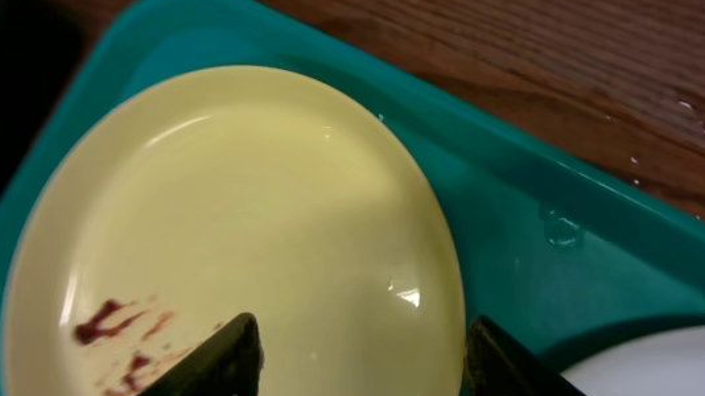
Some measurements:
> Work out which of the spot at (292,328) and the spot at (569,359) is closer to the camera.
The spot at (569,359).
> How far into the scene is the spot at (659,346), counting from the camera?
About 13.0 cm.
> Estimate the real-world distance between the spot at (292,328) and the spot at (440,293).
About 6.0 cm.
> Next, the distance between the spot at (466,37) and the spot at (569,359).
About 12.7 cm.
